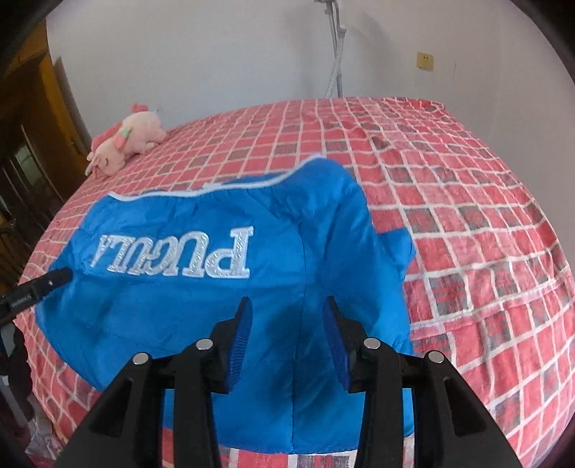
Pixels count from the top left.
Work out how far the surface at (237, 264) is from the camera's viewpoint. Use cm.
17.7 centimetres
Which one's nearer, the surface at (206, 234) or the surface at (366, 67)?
the surface at (206, 234)
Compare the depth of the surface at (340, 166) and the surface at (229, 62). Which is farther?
the surface at (229, 62)
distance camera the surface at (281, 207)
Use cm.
21.6 centimetres
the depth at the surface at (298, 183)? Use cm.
21.6 centimetres
